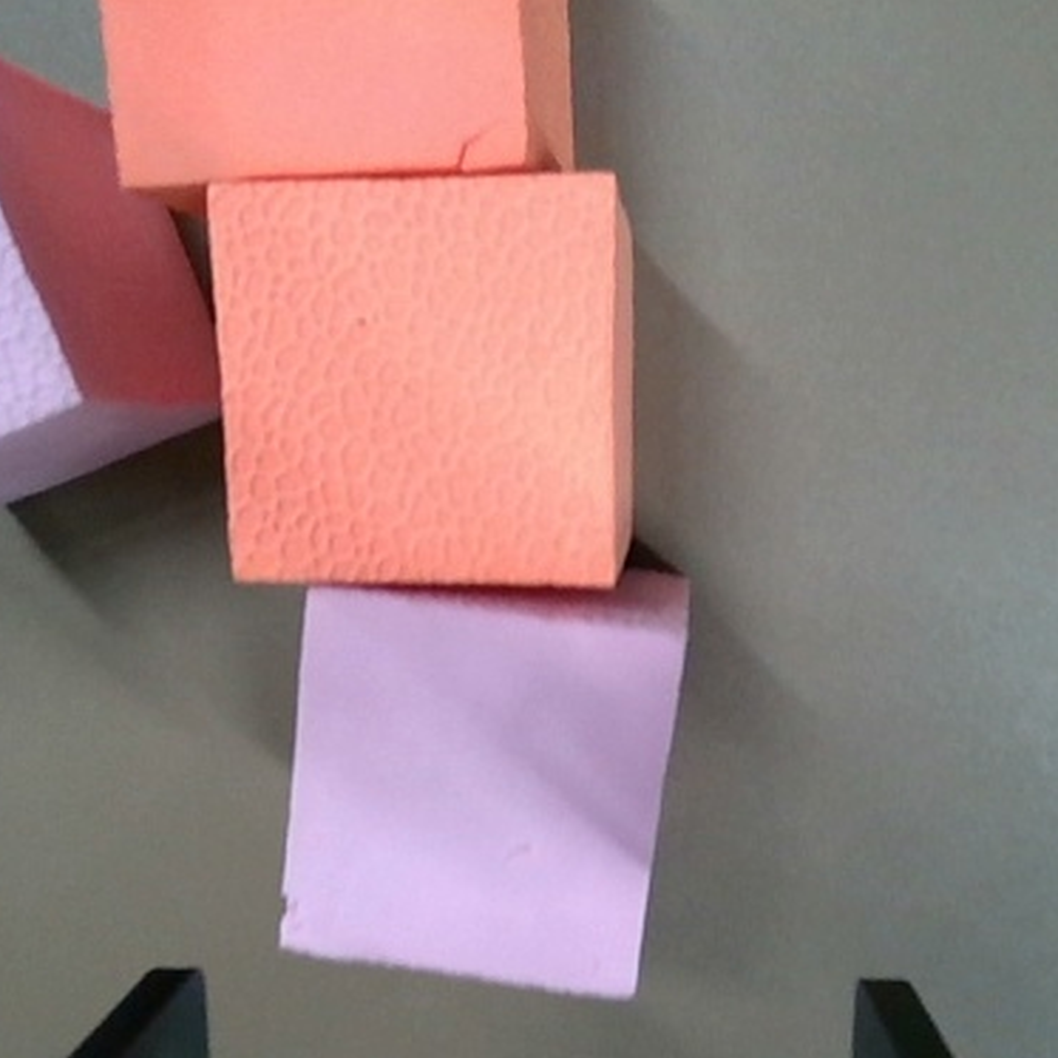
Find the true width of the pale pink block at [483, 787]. 5.9 cm
